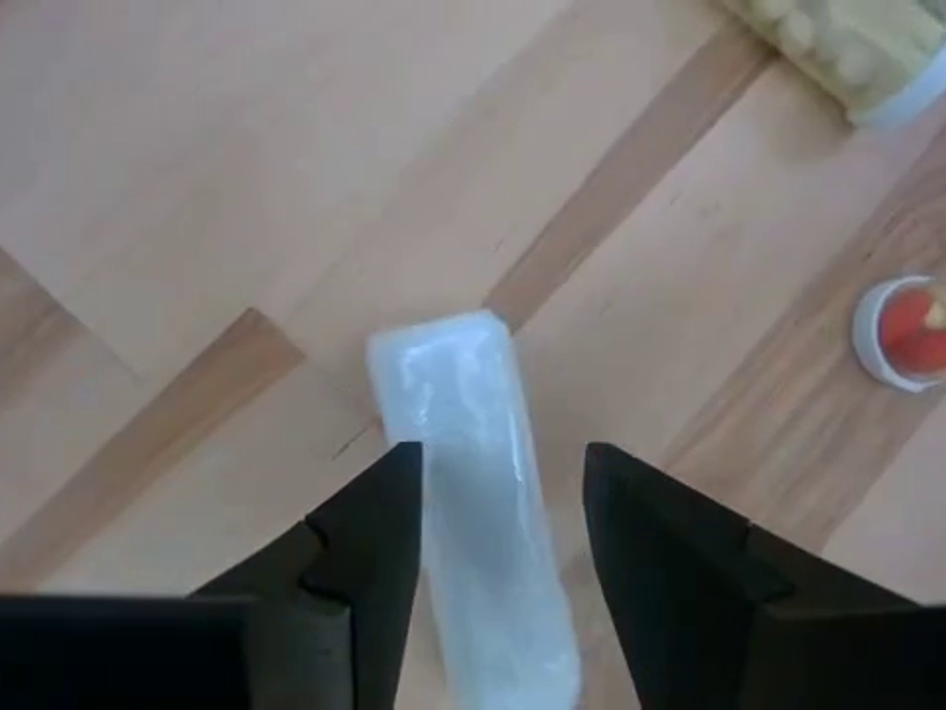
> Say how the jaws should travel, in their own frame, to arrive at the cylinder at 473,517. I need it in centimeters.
0.4 centimeters left; 2.1 centimeters down; 1.6 centimeters forward
